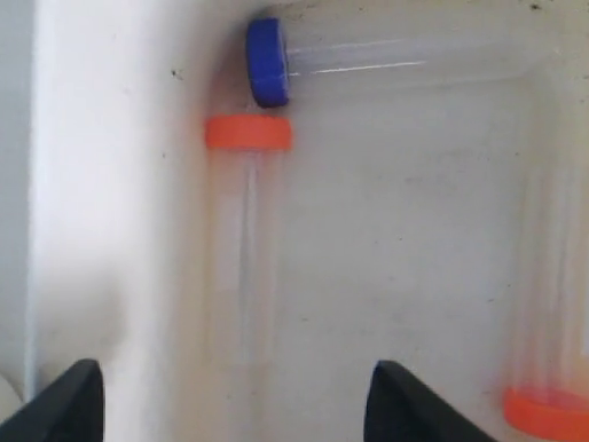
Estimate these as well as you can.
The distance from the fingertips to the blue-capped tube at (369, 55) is seventeen centimetres.
